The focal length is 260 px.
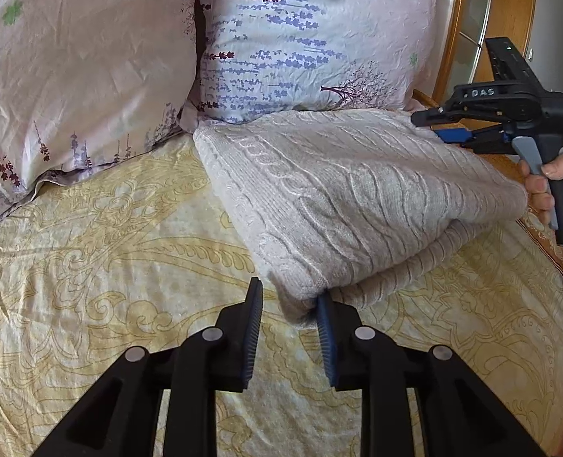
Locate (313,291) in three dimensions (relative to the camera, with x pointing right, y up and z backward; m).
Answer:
(0.013, -0.027, -0.107)

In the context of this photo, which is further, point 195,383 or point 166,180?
point 166,180

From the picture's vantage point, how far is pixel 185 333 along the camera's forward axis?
12.6 centimetres

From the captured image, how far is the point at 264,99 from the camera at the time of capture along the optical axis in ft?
0.965

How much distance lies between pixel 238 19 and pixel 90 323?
0.320 meters

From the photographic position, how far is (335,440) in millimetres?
90

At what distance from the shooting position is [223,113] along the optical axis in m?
0.301

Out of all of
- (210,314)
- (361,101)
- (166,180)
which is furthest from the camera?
(361,101)

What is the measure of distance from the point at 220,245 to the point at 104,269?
87 millimetres

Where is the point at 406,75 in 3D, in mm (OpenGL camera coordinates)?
(201, 245, -328)

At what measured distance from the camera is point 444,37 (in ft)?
1.474

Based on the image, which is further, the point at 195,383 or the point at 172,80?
the point at 172,80

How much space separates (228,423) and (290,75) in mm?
342

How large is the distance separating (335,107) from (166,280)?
32.8 cm

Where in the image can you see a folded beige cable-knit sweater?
(357, 195)

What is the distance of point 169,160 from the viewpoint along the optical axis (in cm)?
24.4

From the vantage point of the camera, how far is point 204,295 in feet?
0.473

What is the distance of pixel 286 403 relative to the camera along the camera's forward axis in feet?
0.340

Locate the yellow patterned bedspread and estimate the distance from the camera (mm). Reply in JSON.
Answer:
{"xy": [92, 267], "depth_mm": 147}
